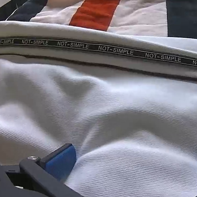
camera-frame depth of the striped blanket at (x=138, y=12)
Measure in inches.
I'd say 16.5 inches.
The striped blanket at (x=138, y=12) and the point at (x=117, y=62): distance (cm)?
Approximately 24.6 centimeters.
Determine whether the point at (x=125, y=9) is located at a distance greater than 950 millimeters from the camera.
nope
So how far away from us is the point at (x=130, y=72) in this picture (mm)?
It's 232 millimeters away.
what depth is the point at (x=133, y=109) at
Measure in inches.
Looks like 6.9 inches.
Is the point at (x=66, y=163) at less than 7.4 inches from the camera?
yep
